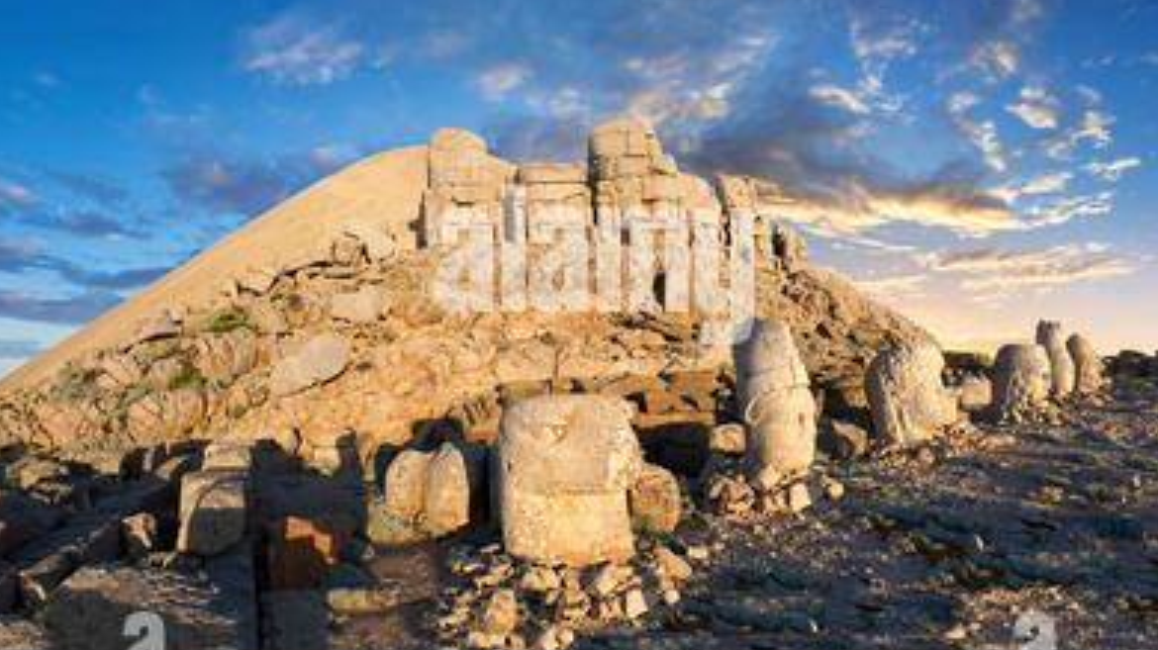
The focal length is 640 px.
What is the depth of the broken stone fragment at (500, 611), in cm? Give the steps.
Endpoints: (500, 588), (500, 633)
Real span ≈ 37.1 cm
Span in the image = 633 − 588 = 45 px
Depth = focal length × real span / span in the image = 640 × 37.1 / 45 = 527.6 cm
